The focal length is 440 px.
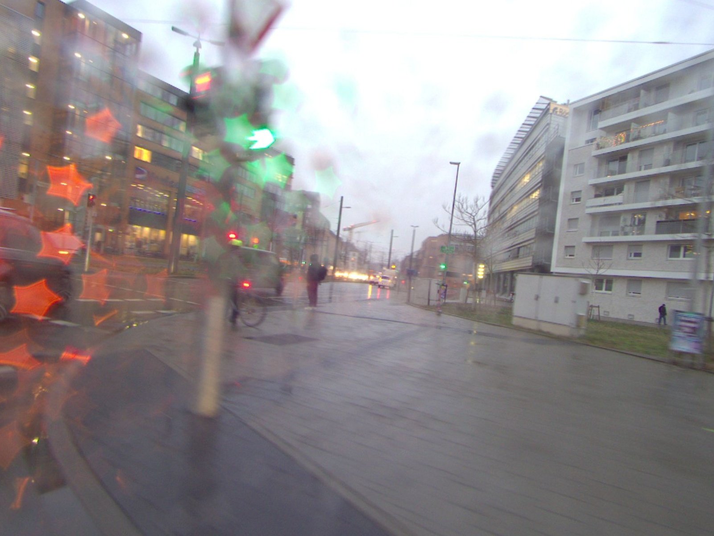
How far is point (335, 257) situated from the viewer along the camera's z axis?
172 feet

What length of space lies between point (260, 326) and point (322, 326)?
158cm

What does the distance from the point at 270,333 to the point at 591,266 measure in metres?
41.9

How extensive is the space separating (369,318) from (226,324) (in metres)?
9.86

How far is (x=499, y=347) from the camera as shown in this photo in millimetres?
10113

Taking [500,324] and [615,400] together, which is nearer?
[615,400]

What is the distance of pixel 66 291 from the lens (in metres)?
9.61

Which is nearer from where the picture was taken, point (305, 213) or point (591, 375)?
point (591, 375)

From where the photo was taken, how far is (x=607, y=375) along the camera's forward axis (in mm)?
7796

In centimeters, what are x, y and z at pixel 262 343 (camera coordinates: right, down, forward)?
(-170, 130, 791)

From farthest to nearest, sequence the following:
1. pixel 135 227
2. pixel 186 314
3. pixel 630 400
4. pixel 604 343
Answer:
pixel 135 227 > pixel 604 343 > pixel 186 314 > pixel 630 400

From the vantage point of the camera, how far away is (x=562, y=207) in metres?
46.9

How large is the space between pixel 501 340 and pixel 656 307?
3352 centimetres

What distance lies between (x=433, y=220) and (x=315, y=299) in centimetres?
846

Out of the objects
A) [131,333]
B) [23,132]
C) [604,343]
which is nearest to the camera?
[131,333]

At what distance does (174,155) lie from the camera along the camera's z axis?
7190 cm

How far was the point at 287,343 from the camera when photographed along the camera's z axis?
8100 millimetres

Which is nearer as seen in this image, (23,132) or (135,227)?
(23,132)

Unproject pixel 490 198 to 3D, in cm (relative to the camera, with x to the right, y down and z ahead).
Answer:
(649, -321, 2132)

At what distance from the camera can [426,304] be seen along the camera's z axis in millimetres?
23157

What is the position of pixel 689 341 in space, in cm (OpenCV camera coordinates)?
(751, 158, 975)

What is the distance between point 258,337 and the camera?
8.61 m

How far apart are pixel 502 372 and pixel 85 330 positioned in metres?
7.06
